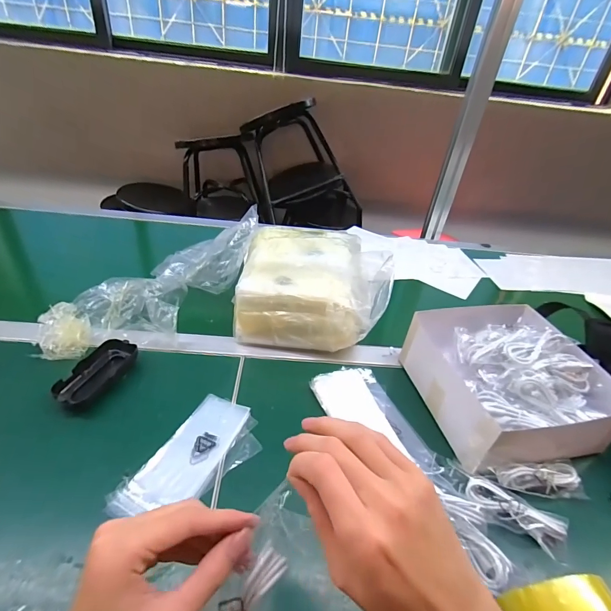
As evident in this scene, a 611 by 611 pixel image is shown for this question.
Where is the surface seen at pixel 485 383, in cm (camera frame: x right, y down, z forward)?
(23.7, 10.3, 47.6)

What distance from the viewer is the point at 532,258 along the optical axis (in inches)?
35.90

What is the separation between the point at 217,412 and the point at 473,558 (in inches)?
12.66

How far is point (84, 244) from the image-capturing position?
2137 mm

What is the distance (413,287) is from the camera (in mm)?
779

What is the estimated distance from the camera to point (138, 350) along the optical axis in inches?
20.32

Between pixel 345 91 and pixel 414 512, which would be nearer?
pixel 414 512

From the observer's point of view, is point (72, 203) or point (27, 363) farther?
point (72, 203)

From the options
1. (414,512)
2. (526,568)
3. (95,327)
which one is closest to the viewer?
(414,512)

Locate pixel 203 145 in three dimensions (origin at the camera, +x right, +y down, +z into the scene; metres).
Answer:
(-0.405, -0.637, 1.443)

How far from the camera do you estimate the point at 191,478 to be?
0.40 meters

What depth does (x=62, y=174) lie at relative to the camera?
2049 millimetres

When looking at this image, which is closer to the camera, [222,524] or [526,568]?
[222,524]

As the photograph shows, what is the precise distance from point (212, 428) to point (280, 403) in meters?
0.09

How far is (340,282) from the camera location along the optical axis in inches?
20.64

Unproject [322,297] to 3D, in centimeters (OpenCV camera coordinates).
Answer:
(2.4, -1.2, 52.2)

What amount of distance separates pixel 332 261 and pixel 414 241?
17.70 inches

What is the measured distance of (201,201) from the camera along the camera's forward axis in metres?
1.64

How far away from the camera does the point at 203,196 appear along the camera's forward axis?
164.2 cm

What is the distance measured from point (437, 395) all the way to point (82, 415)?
451 millimetres

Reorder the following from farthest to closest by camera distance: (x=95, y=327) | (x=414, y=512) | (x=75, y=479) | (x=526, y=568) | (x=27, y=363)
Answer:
(x=95, y=327) > (x=27, y=363) > (x=75, y=479) > (x=526, y=568) > (x=414, y=512)

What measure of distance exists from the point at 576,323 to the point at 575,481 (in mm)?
279

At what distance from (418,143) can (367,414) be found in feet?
4.67
